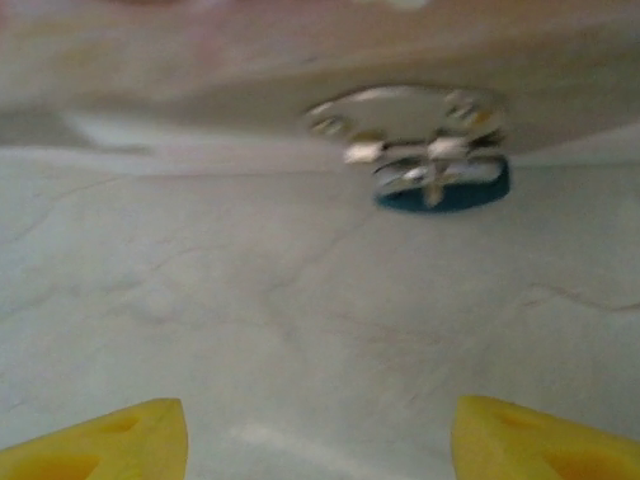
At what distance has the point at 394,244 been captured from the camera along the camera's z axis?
0.439 feet

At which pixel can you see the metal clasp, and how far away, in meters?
[456, 108], 0.065 meters

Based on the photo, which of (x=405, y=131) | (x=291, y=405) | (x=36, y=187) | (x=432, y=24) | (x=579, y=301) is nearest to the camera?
(x=432, y=24)

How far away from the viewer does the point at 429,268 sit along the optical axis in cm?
13.0

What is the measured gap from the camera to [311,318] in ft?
0.47

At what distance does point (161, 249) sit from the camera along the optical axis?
0.17m

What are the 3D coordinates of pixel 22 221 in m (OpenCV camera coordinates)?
(-0.117, -0.007, 0.192)

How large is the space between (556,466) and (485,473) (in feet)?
0.04

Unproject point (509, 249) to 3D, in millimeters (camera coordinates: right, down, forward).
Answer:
(46, 2, 123)

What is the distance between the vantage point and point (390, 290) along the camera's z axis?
134 mm

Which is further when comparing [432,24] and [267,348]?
[267,348]

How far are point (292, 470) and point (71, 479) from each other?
0.280 ft

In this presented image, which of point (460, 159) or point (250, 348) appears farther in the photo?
point (250, 348)

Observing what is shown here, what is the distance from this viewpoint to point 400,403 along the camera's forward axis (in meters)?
0.13

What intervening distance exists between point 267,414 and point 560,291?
0.289ft

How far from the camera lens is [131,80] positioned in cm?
6.2

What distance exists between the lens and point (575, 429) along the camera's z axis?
75 millimetres
